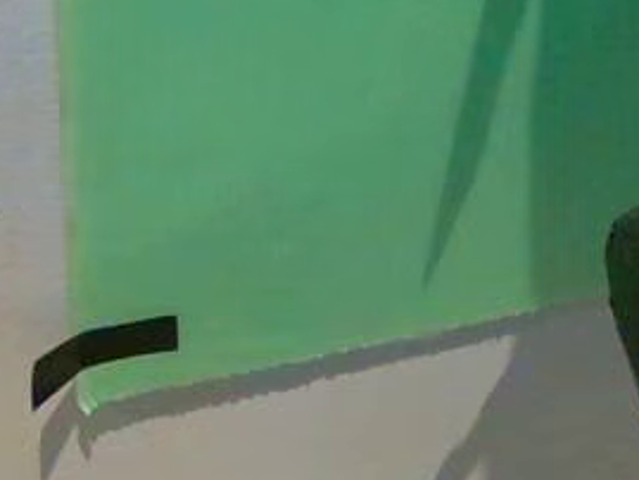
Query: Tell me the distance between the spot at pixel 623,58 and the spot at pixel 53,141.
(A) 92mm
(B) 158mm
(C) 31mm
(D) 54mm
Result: B
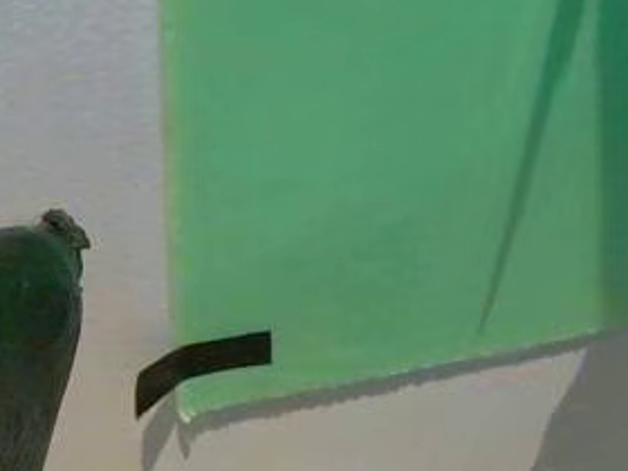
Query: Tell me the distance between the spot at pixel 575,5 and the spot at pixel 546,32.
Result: 10mm
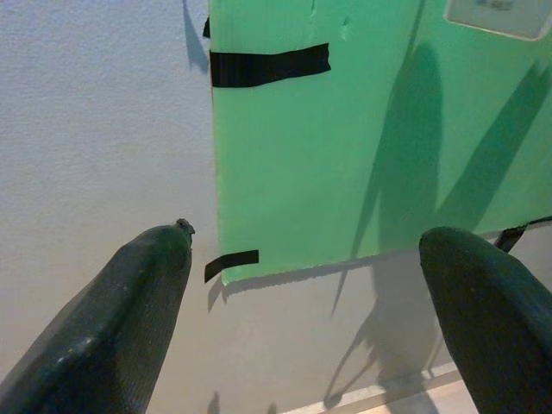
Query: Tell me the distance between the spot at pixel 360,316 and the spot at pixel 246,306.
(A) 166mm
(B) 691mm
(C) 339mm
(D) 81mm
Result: A
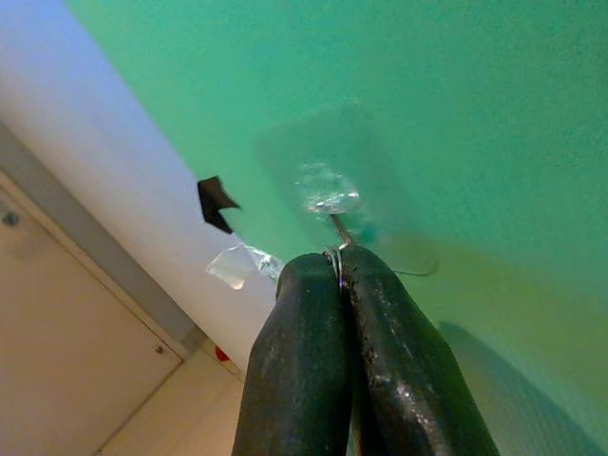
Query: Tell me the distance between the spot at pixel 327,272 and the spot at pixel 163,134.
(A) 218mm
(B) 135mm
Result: B
